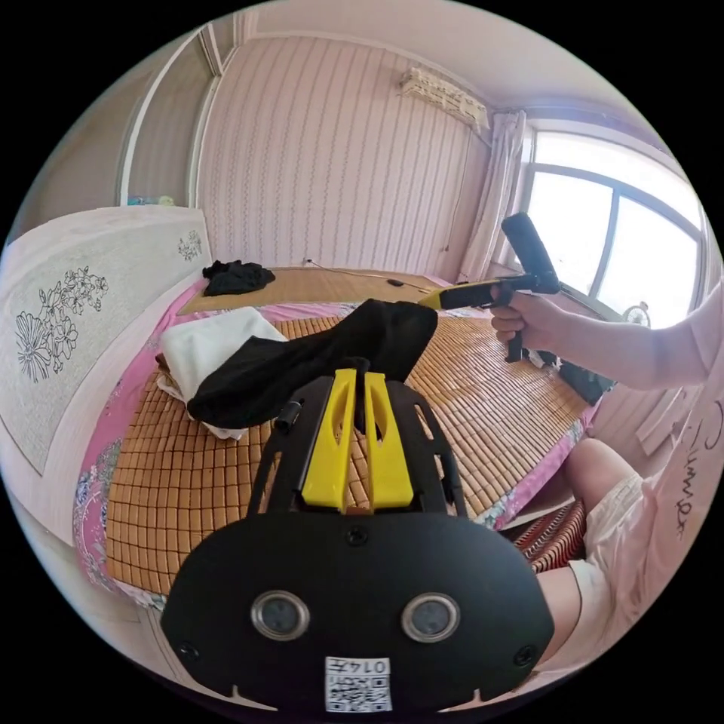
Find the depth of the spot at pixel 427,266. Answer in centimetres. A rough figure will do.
222
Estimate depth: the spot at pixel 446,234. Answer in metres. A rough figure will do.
2.03
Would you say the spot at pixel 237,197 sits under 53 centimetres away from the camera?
No.
